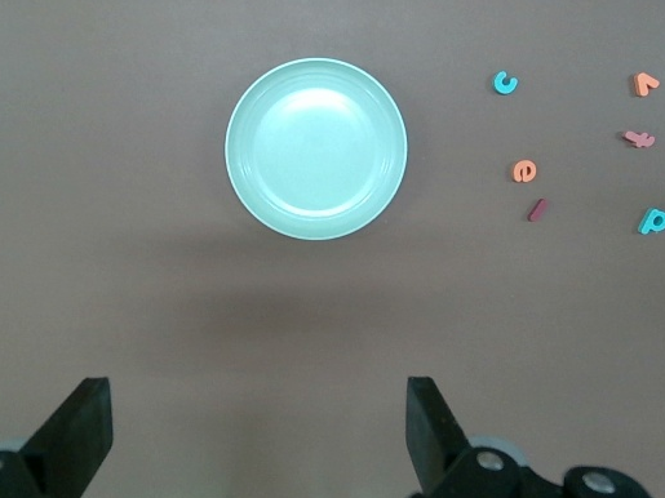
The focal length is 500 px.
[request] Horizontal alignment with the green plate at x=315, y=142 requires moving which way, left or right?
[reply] Right
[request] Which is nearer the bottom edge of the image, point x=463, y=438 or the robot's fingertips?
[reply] Point x=463, y=438
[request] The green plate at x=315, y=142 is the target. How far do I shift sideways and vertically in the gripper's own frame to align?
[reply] 3.6 centimeters right and 9.0 centimeters up
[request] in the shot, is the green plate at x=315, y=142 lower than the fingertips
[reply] No
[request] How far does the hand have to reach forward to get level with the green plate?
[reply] Around 40.2 centimeters
